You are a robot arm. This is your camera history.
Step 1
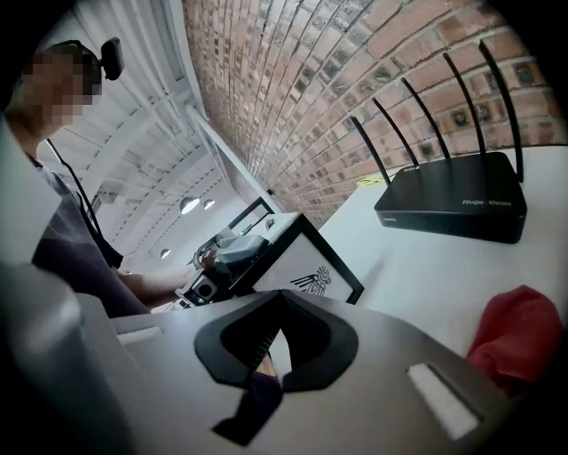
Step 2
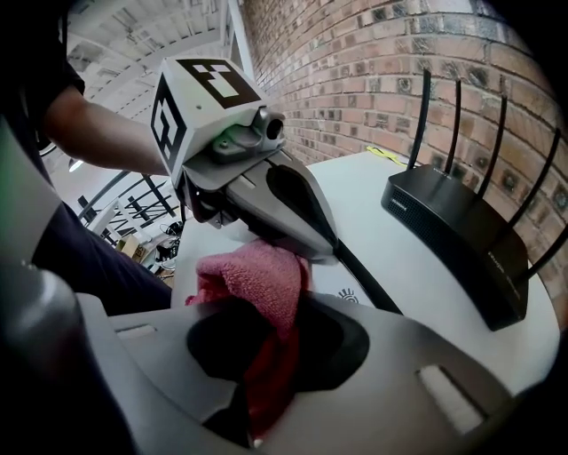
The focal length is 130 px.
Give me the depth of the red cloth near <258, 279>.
8.0 centimeters.
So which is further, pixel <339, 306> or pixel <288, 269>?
Pixel <288, 269>.
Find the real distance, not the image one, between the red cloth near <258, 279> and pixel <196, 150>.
9.0 centimeters.
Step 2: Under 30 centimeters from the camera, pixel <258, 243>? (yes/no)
Yes.
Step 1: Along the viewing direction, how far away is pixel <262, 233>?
90.2 centimeters.
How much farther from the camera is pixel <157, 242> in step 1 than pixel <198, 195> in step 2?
301.9 centimeters.
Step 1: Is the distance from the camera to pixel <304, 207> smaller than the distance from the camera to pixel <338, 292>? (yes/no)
No.
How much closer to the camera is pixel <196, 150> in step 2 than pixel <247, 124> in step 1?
85.5 centimeters.
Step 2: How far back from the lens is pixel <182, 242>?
20.0 centimeters.
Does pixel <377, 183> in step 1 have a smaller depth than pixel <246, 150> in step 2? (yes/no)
No.
